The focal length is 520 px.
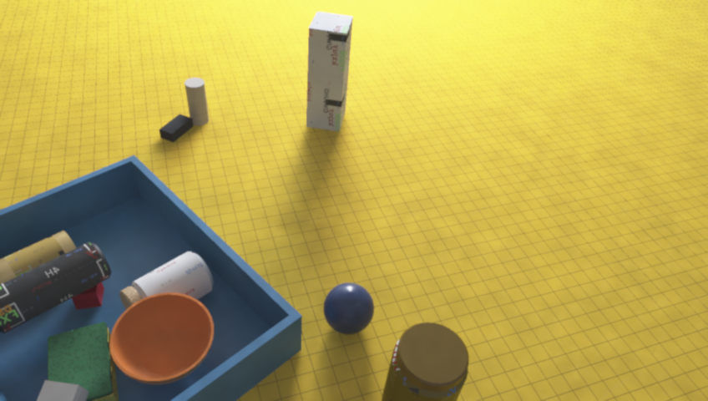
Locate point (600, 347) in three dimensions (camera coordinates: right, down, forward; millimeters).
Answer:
(336, 201, 709)

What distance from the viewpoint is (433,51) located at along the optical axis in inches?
52.32

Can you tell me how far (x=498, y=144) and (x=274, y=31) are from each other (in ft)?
2.17

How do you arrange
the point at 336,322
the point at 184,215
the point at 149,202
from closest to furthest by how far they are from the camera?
the point at 336,322 < the point at 184,215 < the point at 149,202

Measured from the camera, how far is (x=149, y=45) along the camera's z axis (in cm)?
123.0

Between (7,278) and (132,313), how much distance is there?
0.584 ft

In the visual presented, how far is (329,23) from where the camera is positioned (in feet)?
3.01

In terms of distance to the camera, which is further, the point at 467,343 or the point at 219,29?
the point at 219,29

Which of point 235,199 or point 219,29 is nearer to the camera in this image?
point 235,199

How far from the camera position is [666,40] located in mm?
1502

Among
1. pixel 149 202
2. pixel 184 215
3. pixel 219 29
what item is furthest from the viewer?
pixel 219 29

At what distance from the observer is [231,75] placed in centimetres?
115.9

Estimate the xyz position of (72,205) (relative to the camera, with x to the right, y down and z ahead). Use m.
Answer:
(-0.417, 0.008, 0.769)

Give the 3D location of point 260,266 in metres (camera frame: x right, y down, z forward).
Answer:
(-0.137, 0.097, 0.766)

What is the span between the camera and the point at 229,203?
858mm

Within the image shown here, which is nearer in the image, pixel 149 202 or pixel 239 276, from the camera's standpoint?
pixel 239 276

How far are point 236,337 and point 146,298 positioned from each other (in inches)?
4.86

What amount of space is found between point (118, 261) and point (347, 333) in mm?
349

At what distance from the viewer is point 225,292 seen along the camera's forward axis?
2.370ft

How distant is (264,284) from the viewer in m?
0.65

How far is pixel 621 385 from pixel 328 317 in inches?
15.26

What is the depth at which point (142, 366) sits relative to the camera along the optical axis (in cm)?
60.5

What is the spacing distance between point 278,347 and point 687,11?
1.77 metres
